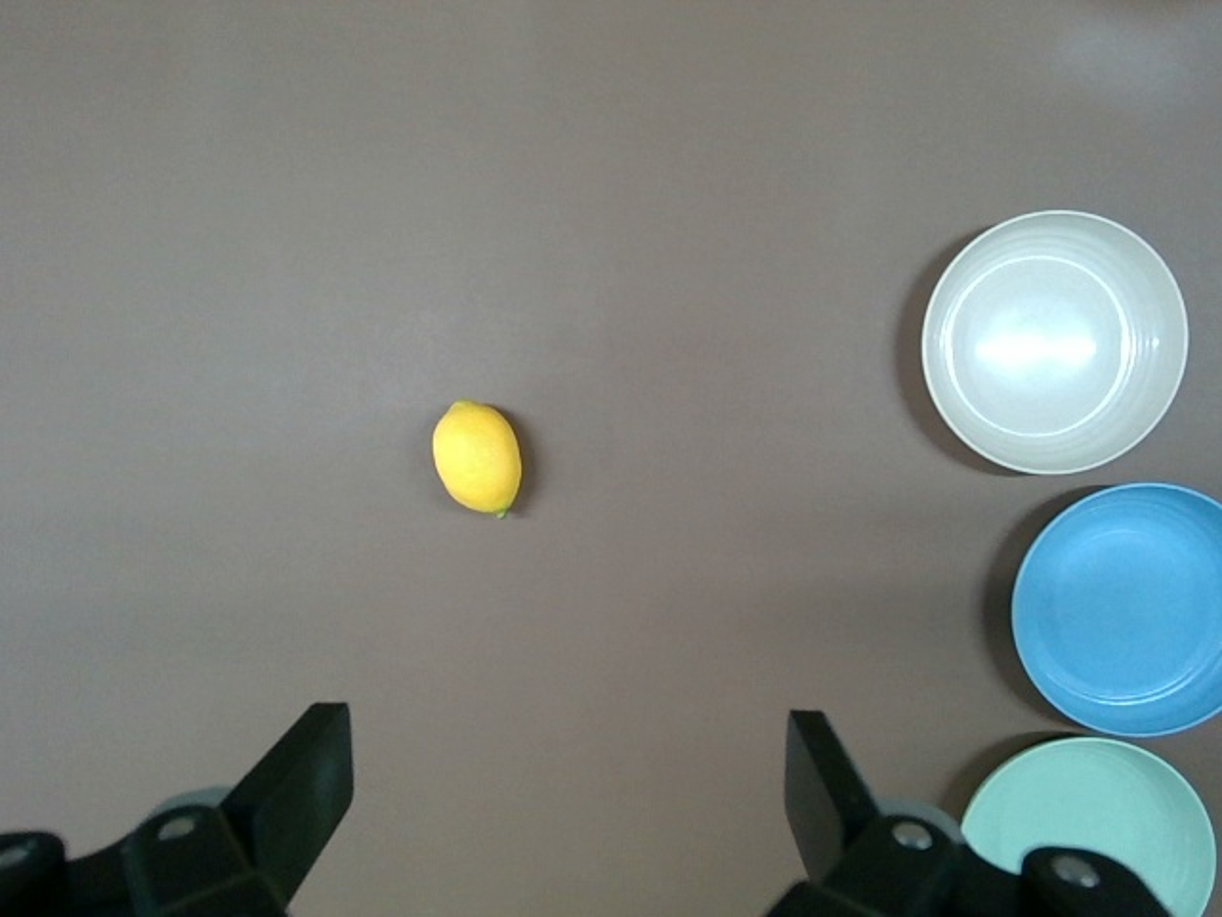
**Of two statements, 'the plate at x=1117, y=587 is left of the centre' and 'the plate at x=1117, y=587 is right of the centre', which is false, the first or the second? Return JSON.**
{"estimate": "the first"}

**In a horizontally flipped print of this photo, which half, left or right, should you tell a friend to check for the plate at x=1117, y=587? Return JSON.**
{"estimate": "left"}

